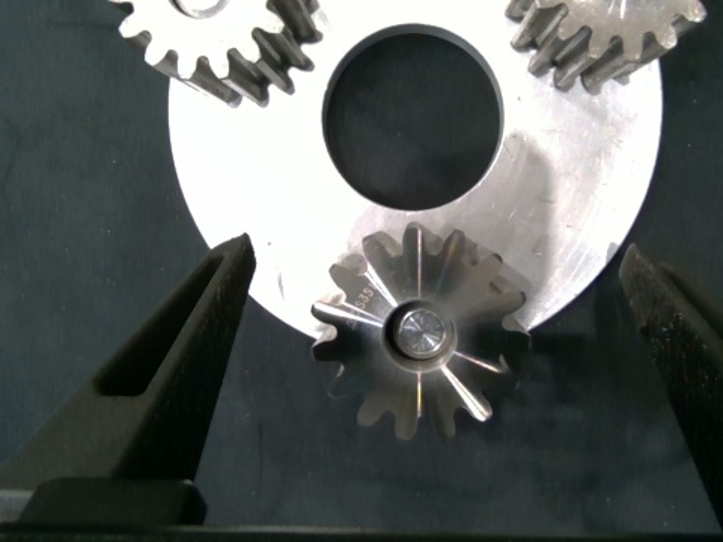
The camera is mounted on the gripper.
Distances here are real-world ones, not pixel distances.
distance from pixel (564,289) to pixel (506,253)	2.0 centimetres
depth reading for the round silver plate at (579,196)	13.1 centimetres
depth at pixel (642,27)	10.3 centimetres
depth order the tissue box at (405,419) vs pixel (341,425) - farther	no tissue box in this image
